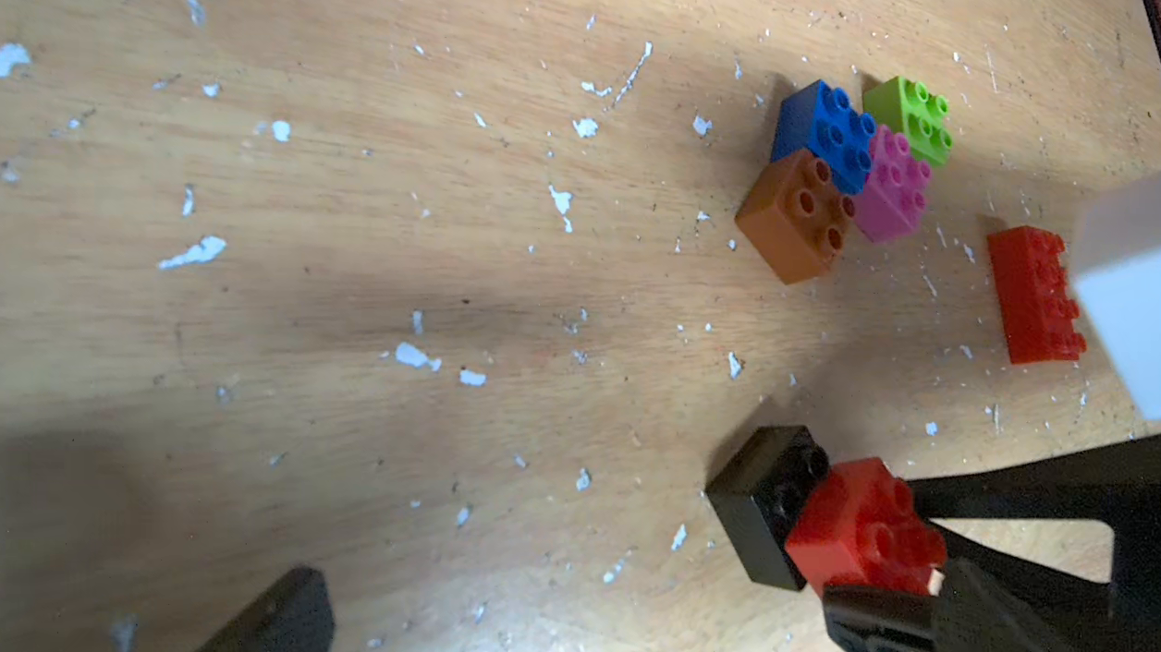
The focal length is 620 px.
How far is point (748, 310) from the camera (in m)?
0.22
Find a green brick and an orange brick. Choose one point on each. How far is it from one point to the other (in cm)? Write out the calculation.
Green brick: pixel (902, 103), depth ~ 27.3 cm
Orange brick: pixel (797, 215), depth ~ 21.0 cm
Difference in the image plane ~ 8.1 cm
Depth difference = 27.3 - 21.0 = 6.3 cm
Distance = sqrt(difference in the image plane**2 + depth difference**2) = sqrt(8.1**2 + 6.3**2) = 10.3 cm
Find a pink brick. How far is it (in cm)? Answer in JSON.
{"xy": [889, 203], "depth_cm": 24.7}
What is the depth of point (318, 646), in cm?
9.3
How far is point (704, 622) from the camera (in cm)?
17.9
